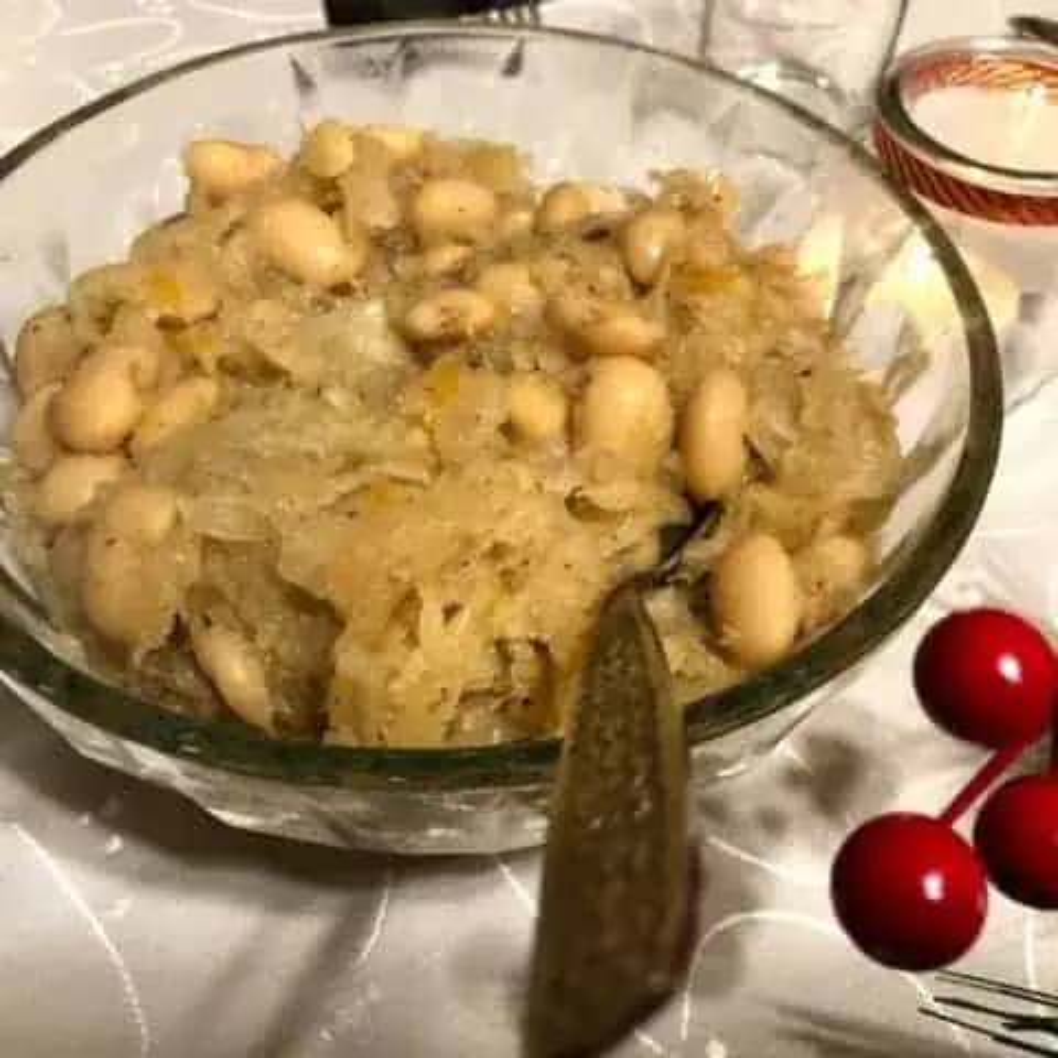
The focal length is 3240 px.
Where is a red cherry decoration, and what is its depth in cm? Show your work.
Position in the image: (909, 891)
Edge pixels: (854, 832), (966, 951)
Size in the image = sqrt((966 - 854)**2 + (951 - 832)**2) = 163 px
True size ~ 2.0 cm
Depth = focal length * true size / size in the image = 3240 * 2.0 / 163 = 39.8 cm
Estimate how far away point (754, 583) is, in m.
0.440
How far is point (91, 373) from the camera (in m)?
0.462
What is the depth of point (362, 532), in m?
0.441
